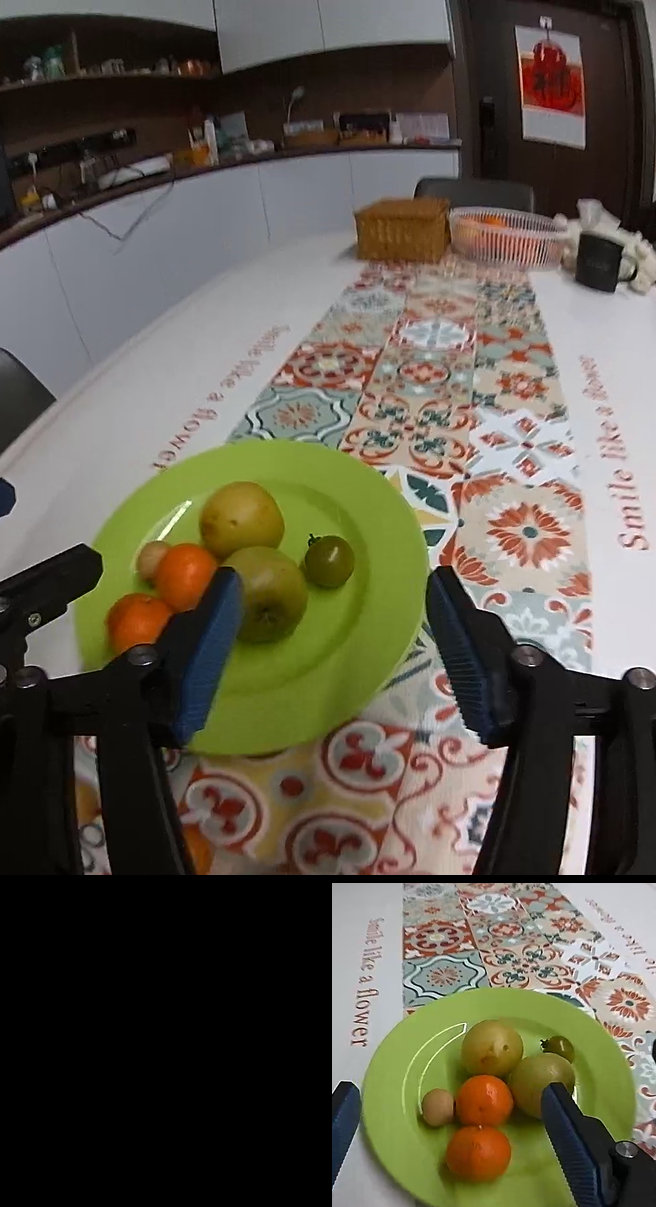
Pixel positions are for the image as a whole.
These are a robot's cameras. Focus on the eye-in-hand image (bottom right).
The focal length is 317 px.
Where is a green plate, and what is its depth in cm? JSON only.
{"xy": [403, 1093], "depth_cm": 24.7}
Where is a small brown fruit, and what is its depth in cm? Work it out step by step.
Position in the image: (438, 1107)
Opposite edges: (421, 1107), (454, 1107)
Apparent size = 454 - 421 = 33 px
Real size ~ 2.4 cm
Depth = focal length * real size / apparent size = 317 * 2.4 / 33 = 23.1 cm
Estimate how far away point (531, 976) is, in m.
0.362
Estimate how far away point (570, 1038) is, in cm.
27.3
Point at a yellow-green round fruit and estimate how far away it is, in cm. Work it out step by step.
Position in the image: (492, 1047)
Opposite edges: (461, 1046), (523, 1050)
Apparent size = sqrt((523 - 461)**2 + (1050 - 1046)**2) = 62 px
Real size ~ 4.7 cm
Depth = focal length * real size / apparent size = 317 * 4.7 / 62 = 24.0 cm
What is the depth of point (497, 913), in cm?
48.8
